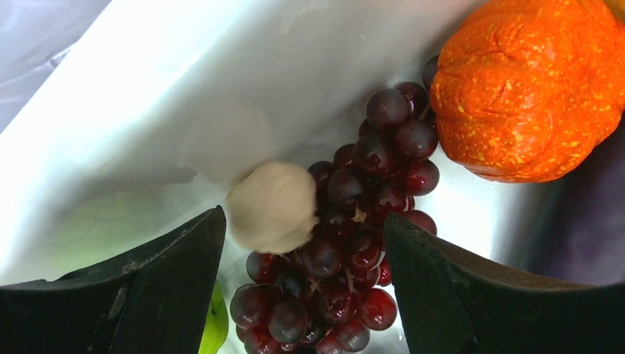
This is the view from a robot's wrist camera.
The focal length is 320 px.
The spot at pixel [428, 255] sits 9.3 cm from the camera.
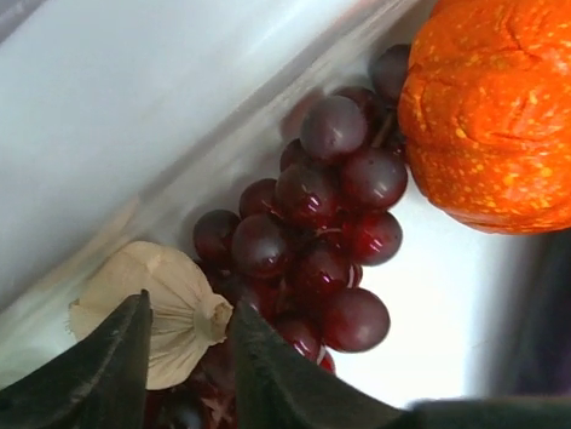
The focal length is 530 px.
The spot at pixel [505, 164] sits 14.7 cm from the camera.
